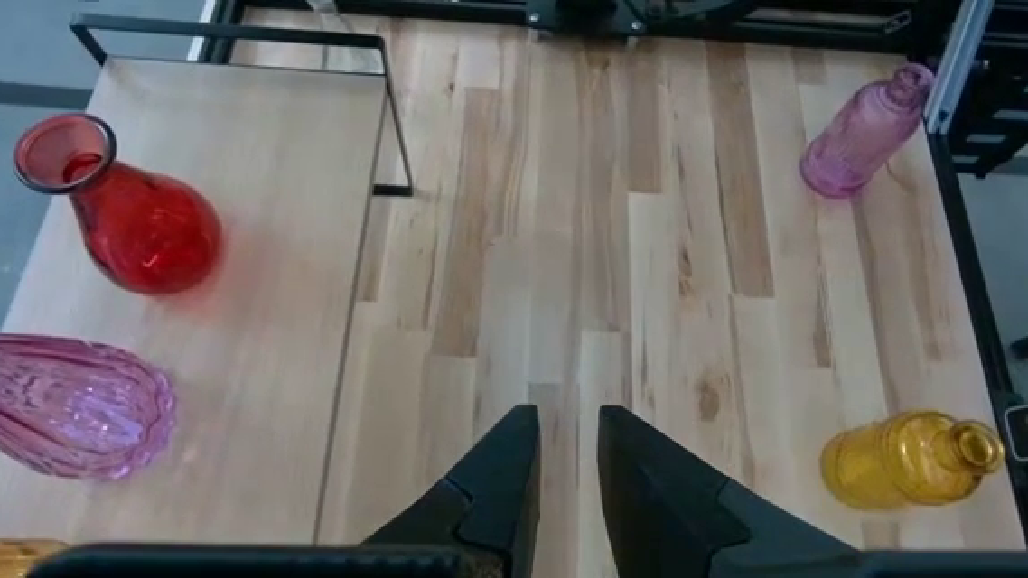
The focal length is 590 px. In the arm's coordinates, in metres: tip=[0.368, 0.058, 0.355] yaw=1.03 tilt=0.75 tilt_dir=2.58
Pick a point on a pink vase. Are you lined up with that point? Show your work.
Pink vase: at (58, 398)
Going straight down, the gripper lands at: (530, 544)
Gap right in the picture ≈ -0.219 m
Gap up in the picture ≈ 0.049 m
Picture right, in the arm's axes = (cos(yaw), sin(yaw)) = (cos(1.03), sin(1.03)) = (0.515, 0.857)
Picture up, in the arm's axes = (-sin(yaw), cos(yaw)) = (-0.857, 0.515)
Move = gap right × picture right + gap up × picture up = -0.219 × (0.515, 0.857) + 0.049 × (-0.857, 0.515) = (-0.155, -0.162) m
Target = tip + move = (0.368, 0.058) + (-0.155, -0.162) = (0.213, -0.104) m
Length of the move = √((-0.155)² + (-0.162)²) = 0.224 m
Lined up (within 0.02 m)? 0.224 ≥ 0.02, so no
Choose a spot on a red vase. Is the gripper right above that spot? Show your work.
Red vase: at (150, 228)
Going straight down, the gripper lands at: (530, 544)
Gap right in the picture ≈ -0.207 m
Gap up in the picture ≈ 0.146 m
Picture right, in the arm's axes = (cos(yaw), sin(yaw)) = (cos(1.03), sin(1.03)) = (0.515, 0.857)
Picture up, in the arm's axes = (-sin(yaw), cos(yaw)) = (-0.857, 0.515)
Move = gap right × picture right + gap up × picture up = -0.207 × (0.515, 0.857) + 0.146 × (-0.857, 0.515) = (-0.232, -0.102) m
Target = tip + move = (0.368, 0.058) + (-0.232, -0.102) = (0.136, -0.044) m
Length of the move = √((-0.232)² + (-0.102)²) = 0.253 m
Lined up (within 0.02 m)? 0.253 ≥ 0.02, so no
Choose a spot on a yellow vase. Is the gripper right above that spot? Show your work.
Yellow vase: at (913, 459)
Going straight down, the gripper lands at: (530, 544)
Gap right in the picture ≈ 0.254 m
Gap up in the picture ≈ 0.047 m
Picture right, in the arm's axes = (cos(yaw), sin(yaw)) = (cos(1.03), sin(1.03)) = (0.515, 0.857)
Picture up, in the arm's axes = (-sin(yaw), cos(yaw)) = (-0.857, 0.515)
Move = gap right × picture right + gap up × picture up = 0.254 × (0.515, 0.857) + 0.047 × (-0.857, 0.515) = (0.091, 0.242) m
Target = tip + move = (0.368, 0.058) + (0.091, 0.242) = (0.459, 0.300) m
Length of the move = √(0.091² + 0.242²) = 0.259 m
Lined up (within 0.02 m)? 0.259 ≥ 0.02, so no
